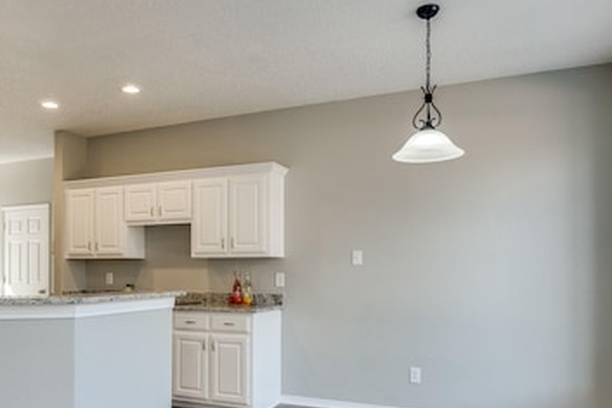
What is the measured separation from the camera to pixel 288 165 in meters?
4.80

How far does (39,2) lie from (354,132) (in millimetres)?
2689

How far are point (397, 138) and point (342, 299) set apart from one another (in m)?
1.45

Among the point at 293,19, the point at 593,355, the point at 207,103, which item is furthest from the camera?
the point at 207,103

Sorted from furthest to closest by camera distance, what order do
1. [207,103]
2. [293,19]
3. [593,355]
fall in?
[207,103] → [593,355] → [293,19]

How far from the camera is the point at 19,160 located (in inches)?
263

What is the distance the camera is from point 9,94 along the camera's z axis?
4.17 meters

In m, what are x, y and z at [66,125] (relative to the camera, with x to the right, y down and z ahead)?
(-2.50, -0.81, 5.14)

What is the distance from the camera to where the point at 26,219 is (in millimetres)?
6657

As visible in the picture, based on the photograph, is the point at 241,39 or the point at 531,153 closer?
the point at 241,39

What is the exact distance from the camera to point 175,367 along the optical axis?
428 centimetres

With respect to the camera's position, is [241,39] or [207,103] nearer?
[241,39]

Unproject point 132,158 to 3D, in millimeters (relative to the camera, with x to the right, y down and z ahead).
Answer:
(-1885, -483, 5380)

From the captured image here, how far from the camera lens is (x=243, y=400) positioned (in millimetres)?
4010

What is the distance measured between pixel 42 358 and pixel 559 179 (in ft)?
12.3

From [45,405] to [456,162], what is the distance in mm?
3470

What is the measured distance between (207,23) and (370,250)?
229cm

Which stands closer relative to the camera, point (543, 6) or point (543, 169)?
point (543, 6)

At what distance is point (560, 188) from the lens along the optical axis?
410cm

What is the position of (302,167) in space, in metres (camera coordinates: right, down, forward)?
(-0.06, -0.32, 4.76)

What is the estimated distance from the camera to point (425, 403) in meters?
4.17

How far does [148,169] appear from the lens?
17.3ft

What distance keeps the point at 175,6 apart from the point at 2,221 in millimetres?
5361
